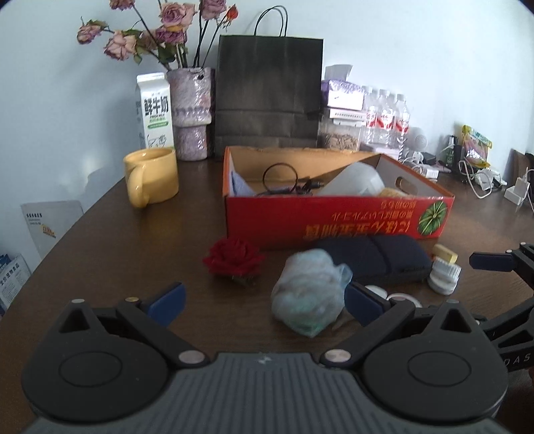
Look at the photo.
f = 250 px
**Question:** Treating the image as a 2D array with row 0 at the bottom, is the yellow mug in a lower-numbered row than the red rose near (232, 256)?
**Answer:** No.

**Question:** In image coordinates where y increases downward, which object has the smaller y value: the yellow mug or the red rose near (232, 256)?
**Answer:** The yellow mug.

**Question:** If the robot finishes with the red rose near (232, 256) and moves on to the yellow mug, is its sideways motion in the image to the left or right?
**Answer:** Left.

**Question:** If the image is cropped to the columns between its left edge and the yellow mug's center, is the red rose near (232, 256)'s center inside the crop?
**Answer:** No.

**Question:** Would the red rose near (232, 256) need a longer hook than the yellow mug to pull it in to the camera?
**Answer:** No.

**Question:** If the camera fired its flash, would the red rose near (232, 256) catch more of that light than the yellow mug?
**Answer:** Yes.

